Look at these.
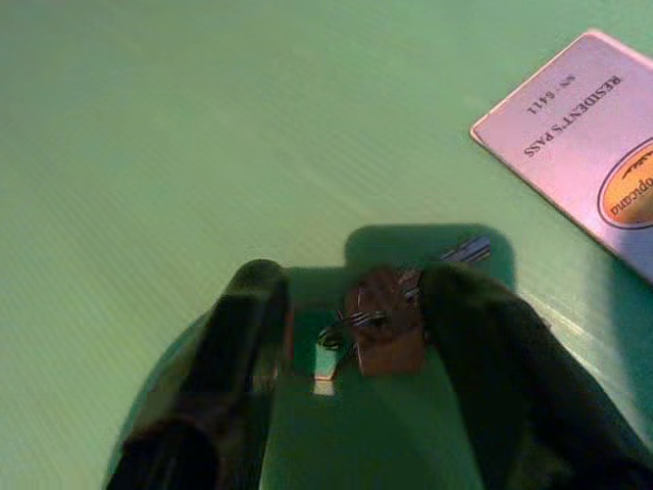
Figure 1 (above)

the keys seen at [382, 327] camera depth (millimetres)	106
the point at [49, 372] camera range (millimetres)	135
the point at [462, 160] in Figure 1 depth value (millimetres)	125
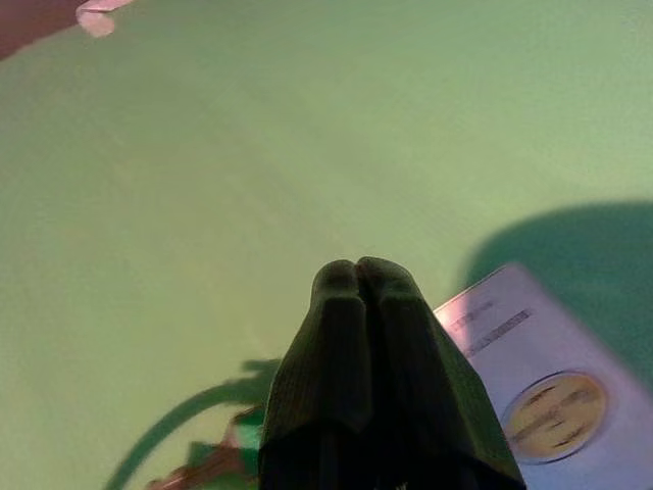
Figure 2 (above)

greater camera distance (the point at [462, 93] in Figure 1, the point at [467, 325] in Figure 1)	point at [462, 93] in Figure 1
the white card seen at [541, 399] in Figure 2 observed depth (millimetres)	122
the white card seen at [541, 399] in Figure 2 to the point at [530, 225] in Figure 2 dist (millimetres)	64
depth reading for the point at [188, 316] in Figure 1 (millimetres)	130
